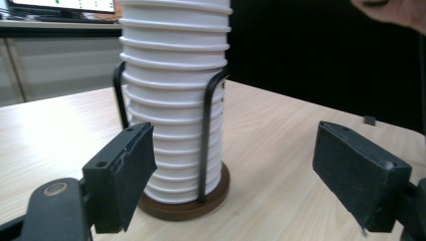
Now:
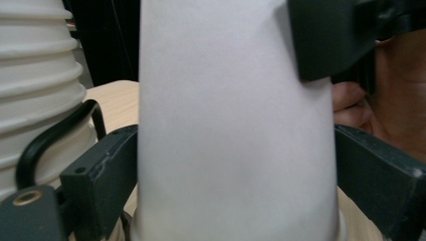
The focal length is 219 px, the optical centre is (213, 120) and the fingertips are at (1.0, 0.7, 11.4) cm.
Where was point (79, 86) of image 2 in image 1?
[223, 59]
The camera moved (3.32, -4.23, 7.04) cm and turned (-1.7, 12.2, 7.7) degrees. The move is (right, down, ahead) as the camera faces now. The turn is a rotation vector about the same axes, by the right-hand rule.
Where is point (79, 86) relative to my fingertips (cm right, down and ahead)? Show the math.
Same point in image 1: (223, 59)
Lens distortion: small
Corrected for the turn = (223, 59) rotated by (1.7, -12.2, -7.7) degrees = (167, 53)
Parallax in x = 167 - 79 = 88 px
Pixels from centre = 167 - 213 = -46 px
Depth = (focal length × move right - pixels from centre × move ahead) / parallax = (219 × 3.32 - (-46) × 7.04) / 88 = (727.08 - (-323.84)) / 88 = 1050.92 / 88 = 11.9 cm
Right of the camera = (x - centre x) × depth / focal length = (79 - 213) × 11.9 / 219 = -7.3 cm
Down from the camera = (y - centre y) × depth / focal length = (86 - 120) × 11.9 / 219 = -1.8 cm
From the fingertips = (right, down, depth) - fingertips = (-7.3, -1.8, 11.9) - (1.0, 0.7, 11.4) = (-8.3, -2.5, 0.5) cm
Is that point where the fingertips would close? no
